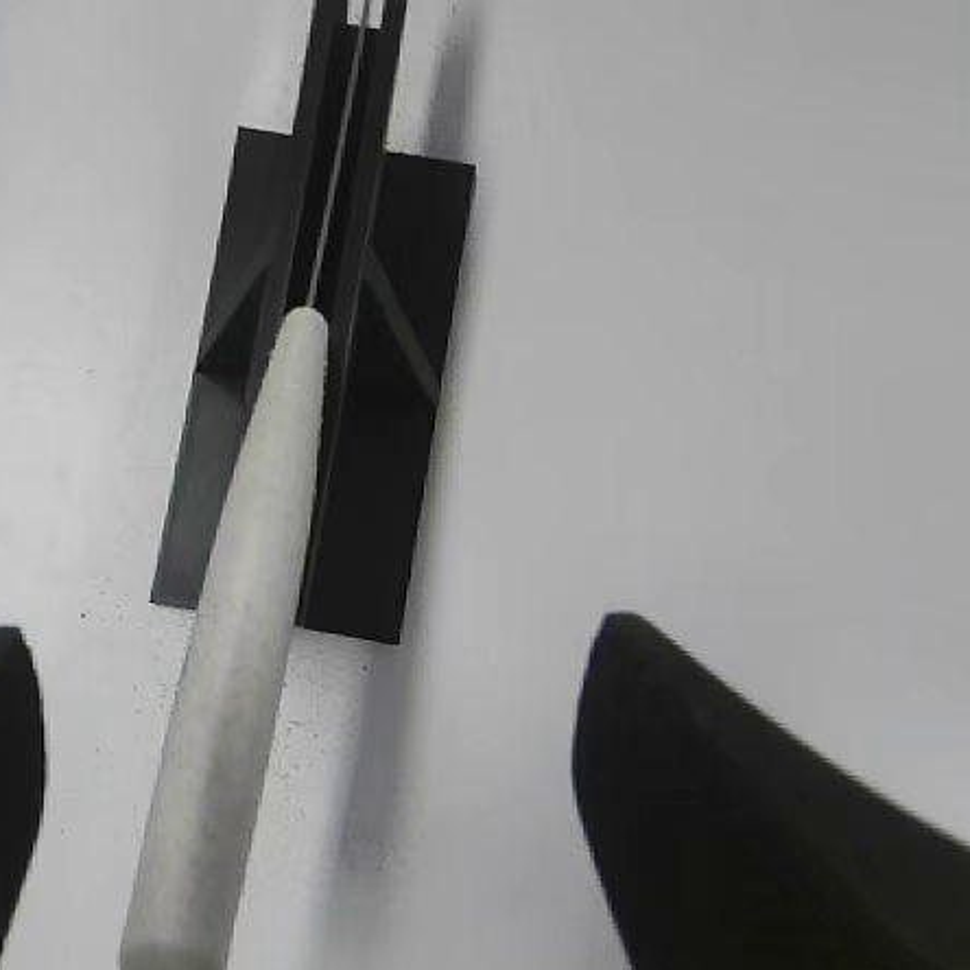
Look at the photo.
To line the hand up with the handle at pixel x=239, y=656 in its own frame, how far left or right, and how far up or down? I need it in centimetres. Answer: 1.3 cm left and 3.2 cm down
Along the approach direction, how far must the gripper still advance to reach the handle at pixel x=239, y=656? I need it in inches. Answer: approx. 2.3 in
